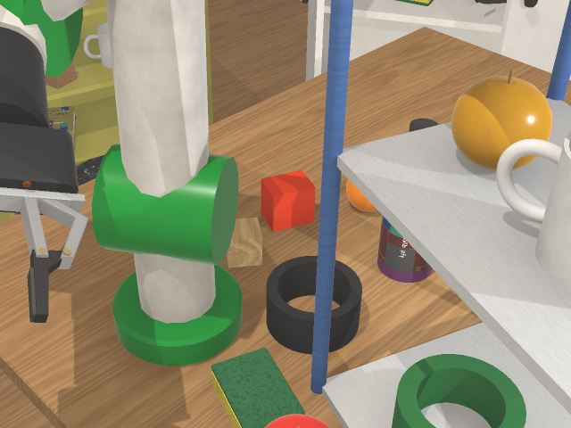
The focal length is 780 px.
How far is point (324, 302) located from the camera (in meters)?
0.68

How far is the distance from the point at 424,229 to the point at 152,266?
31.0cm

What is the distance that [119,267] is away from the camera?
89.1 centimetres

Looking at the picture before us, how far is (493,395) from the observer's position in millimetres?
691

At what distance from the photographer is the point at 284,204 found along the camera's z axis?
3.049ft

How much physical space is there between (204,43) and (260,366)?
0.30m

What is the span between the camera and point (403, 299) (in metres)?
0.86

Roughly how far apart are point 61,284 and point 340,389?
0.34 metres

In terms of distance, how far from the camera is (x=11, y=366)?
77.1 centimetres

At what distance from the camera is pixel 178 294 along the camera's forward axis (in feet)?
2.46

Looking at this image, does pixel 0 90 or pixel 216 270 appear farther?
pixel 216 270

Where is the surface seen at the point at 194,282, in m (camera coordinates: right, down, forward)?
(-0.088, 0.066, 0.749)

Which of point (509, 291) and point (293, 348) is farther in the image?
point (293, 348)

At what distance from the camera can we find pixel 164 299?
2.469 feet

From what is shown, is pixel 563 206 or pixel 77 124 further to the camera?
pixel 77 124

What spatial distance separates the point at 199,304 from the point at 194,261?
0.211ft

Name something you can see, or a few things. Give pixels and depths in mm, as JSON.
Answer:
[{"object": "mug", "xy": [556, 210], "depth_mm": 460}]

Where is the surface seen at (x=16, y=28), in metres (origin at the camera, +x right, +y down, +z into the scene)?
(-0.191, -0.132, 0.550)
